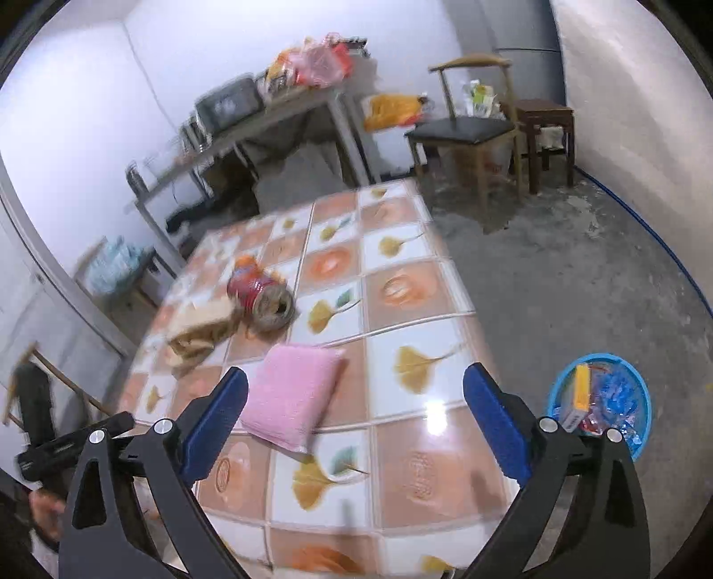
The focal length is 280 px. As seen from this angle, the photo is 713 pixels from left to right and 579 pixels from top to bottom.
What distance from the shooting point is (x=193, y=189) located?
1571 millimetres

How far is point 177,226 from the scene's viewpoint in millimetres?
1258

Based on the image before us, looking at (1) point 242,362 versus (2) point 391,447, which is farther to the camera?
(1) point 242,362

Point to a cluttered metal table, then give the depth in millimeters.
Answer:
[261, 119], 790 millimeters

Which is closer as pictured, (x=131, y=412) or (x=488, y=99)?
(x=131, y=412)

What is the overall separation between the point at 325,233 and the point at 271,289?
197mm

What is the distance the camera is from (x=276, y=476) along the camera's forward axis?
0.205 m

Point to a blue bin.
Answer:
[599, 401]

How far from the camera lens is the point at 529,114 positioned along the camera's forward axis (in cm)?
81.9

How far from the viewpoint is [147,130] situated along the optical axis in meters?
1.538

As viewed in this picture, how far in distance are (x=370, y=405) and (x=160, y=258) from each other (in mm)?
1664

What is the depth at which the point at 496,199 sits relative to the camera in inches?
46.59

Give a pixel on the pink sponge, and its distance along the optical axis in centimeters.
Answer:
(292, 397), 22.7 centimeters

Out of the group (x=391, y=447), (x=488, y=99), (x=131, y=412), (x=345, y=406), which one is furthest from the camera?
(x=488, y=99)

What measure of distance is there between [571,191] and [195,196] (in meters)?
2.324

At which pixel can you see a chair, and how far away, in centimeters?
[467,134], 83.7 centimeters

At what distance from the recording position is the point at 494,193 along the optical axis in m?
1.228

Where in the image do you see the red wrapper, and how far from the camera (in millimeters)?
(261, 294), 308 millimeters

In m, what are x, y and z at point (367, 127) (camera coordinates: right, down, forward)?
(0.098, -1.135, 1.614)

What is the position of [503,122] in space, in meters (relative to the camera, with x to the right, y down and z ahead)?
(0.632, -0.726, 0.860)

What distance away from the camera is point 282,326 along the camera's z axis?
345 millimetres

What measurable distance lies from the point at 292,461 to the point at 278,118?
0.992 m
